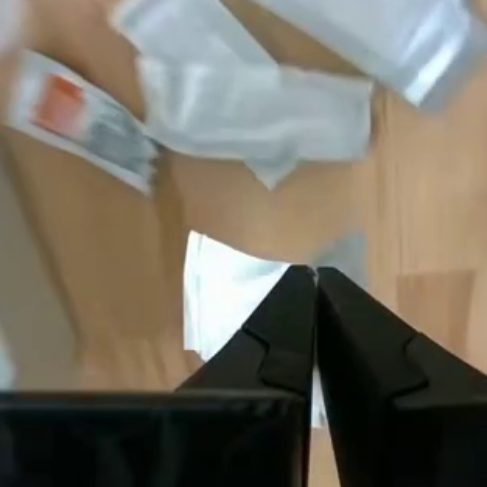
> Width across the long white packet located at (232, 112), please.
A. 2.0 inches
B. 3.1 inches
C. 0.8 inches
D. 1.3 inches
D.
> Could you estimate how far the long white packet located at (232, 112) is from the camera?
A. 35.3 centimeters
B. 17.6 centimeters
B.
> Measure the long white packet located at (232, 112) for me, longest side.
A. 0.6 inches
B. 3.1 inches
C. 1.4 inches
B.
